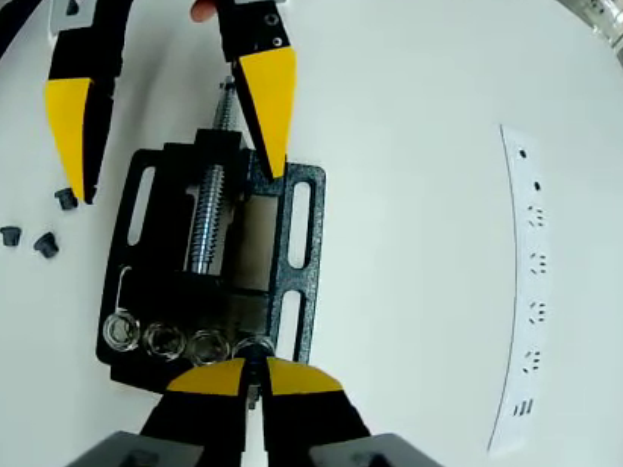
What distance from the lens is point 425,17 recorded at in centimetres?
28.5

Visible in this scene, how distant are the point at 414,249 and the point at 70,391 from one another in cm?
26.7

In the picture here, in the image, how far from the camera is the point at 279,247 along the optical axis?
0.191 meters

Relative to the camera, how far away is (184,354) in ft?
0.455

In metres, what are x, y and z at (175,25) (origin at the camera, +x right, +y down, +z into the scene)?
(-0.122, -0.198, 0.236)

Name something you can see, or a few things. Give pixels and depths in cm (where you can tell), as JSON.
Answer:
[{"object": "end vial", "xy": [249, 357]}, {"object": "round white table", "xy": [446, 61], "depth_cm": 27.1}]

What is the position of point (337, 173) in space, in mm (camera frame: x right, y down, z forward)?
(19, -42, 224)

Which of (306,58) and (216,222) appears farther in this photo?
(306,58)

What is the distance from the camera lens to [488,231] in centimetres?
23.4

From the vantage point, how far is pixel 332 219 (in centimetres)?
21.6

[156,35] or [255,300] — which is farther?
[156,35]

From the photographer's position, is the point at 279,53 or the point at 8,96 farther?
the point at 8,96

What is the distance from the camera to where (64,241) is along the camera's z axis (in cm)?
18.2

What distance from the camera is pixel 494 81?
0.278 m

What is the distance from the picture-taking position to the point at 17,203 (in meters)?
0.179

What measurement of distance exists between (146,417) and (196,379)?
0.430ft

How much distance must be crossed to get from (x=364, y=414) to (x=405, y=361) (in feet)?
0.147

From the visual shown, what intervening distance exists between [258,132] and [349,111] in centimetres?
14.5
